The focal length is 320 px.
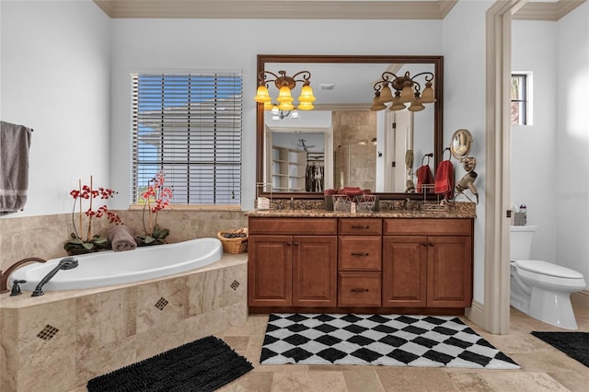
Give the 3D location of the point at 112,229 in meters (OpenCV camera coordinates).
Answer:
(-1.63, 0.30, 2.86)

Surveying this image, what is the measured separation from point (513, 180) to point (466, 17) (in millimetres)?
1648

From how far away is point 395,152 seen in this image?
3121 millimetres

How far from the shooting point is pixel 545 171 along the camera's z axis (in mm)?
3219

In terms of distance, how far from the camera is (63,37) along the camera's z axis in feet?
8.27

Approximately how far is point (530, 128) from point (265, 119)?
2.69 metres

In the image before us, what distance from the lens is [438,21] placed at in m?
3.15

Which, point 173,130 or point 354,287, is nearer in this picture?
point 354,287

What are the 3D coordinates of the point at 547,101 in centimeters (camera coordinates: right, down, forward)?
(256, -96, 322)

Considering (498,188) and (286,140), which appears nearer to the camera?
(498,188)

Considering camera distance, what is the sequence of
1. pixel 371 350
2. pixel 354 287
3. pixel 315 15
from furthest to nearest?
pixel 315 15, pixel 354 287, pixel 371 350

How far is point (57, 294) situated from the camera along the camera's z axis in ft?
5.64

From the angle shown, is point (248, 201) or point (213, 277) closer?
point (213, 277)

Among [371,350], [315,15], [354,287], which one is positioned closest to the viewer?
[371,350]

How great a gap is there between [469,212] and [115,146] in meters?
3.33

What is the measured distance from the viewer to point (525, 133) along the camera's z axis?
3238 mm

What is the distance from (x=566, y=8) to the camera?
10.1ft

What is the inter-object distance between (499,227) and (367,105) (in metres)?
1.56

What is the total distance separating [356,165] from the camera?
310cm

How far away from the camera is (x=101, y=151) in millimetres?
3002

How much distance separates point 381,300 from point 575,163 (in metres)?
2.32

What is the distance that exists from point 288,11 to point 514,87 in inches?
96.6

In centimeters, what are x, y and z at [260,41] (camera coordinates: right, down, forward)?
(-33, -152, 314)
